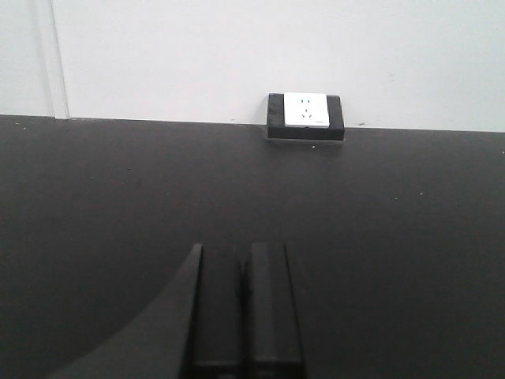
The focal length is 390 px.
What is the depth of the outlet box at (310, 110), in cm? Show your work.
Real span ≈ 8.5 cm
Edge pixels: (284, 110), (327, 110)
Apparent span = 327 - 284 = 43 px
Depth = focal length * real span / apparent span = 390 * 8.5 / 43 = 77.1 cm
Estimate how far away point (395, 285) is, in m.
0.377
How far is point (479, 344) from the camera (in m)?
0.313
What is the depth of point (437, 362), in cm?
29.7
